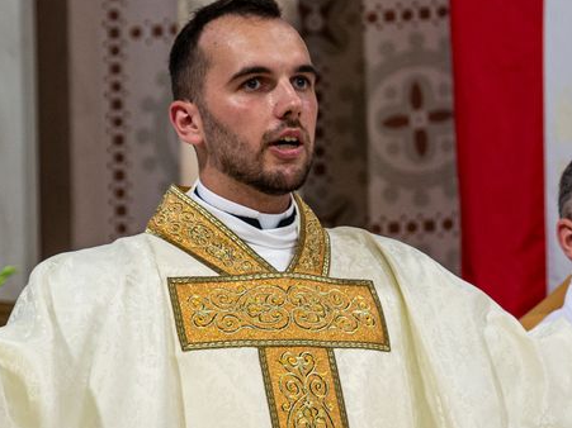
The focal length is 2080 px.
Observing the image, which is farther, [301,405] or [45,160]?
[45,160]

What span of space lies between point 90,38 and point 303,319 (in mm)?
4607

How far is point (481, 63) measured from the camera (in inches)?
298

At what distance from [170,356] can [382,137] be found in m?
4.52

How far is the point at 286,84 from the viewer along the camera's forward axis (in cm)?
397

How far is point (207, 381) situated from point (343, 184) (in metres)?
4.47

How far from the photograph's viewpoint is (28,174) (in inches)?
294

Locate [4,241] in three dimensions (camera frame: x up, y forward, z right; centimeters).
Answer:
(-9, 724, -98)

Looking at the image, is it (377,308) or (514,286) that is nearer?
(377,308)

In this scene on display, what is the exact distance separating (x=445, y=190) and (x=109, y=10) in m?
1.52

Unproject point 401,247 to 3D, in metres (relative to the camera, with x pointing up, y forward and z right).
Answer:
(-0.07, 4.12, 0.23)

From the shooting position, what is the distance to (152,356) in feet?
12.2

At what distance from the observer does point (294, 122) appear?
3.95 metres

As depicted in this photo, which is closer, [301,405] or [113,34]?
[301,405]

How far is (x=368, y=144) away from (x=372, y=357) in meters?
4.39

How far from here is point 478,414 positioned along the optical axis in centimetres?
377

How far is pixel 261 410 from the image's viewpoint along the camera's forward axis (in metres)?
3.77

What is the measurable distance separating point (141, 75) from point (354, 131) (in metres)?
0.87

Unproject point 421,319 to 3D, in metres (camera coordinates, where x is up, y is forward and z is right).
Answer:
(-0.20, 3.92, 0.26)

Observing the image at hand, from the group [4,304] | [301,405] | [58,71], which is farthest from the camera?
[58,71]

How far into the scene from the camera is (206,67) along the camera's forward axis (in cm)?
402

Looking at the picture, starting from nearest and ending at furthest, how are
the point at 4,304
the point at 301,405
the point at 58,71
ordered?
the point at 301,405, the point at 4,304, the point at 58,71

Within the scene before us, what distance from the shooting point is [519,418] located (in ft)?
12.5
